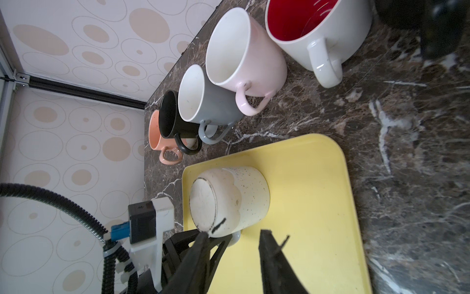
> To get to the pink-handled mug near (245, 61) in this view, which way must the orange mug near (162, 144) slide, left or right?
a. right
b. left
a. right
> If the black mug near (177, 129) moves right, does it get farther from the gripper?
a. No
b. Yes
a. No
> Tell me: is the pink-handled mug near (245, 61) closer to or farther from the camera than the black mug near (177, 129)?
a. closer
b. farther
a. closer
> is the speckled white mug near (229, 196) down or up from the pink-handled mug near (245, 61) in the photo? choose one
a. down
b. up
a. down
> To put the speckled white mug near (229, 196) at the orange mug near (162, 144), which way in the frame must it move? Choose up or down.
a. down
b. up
b. up
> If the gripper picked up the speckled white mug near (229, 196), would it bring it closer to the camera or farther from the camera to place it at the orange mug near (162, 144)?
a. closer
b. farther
b. farther
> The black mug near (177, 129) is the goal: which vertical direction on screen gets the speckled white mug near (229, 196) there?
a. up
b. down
a. up
